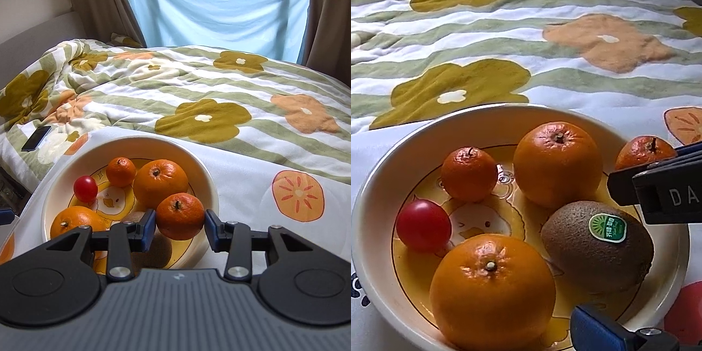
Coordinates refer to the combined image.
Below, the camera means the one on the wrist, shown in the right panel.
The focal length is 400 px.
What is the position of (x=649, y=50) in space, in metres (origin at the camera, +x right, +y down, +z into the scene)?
(0.284, -0.285, 0.846)

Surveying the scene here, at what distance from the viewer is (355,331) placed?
7.71 inches

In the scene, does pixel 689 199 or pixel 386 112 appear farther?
pixel 386 112

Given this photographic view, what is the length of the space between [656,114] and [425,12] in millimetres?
789

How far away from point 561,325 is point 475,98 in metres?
0.512

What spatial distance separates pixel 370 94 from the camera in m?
0.695

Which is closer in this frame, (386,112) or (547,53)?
(386,112)

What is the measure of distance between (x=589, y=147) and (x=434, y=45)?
26.69 inches

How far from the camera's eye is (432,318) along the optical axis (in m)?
0.198

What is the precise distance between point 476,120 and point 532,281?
14.9 centimetres

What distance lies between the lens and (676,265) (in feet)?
0.667

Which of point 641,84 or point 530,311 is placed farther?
point 641,84

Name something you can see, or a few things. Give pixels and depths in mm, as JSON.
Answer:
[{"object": "cream bowl", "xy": [370, 257], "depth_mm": 201}, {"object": "large orange", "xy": [493, 294], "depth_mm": 166}, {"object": "small mandarin", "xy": [469, 174], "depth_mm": 247}, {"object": "cherry tomato", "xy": [423, 226], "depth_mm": 219}, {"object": "kiwi", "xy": [597, 247], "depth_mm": 200}, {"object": "striped floral quilt", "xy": [466, 38], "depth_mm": 832}]

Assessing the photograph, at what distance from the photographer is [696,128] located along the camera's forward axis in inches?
13.77

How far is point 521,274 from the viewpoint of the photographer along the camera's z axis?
17.2 cm

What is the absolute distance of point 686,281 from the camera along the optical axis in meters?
0.236

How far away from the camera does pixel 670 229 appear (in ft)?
0.747

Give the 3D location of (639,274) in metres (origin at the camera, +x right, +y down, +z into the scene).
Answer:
(0.061, 0.050, 0.201)
